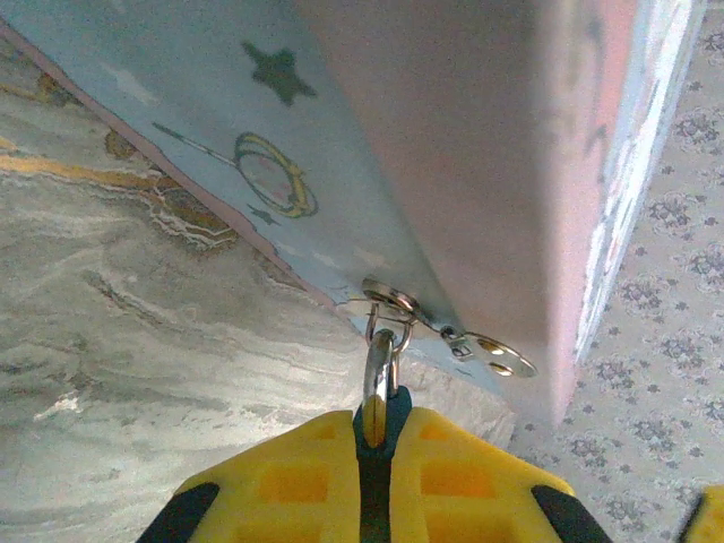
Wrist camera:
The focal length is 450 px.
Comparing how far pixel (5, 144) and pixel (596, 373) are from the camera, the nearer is pixel (5, 144).
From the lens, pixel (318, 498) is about 69 mm away.
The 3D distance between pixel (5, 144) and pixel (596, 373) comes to 693 mm.
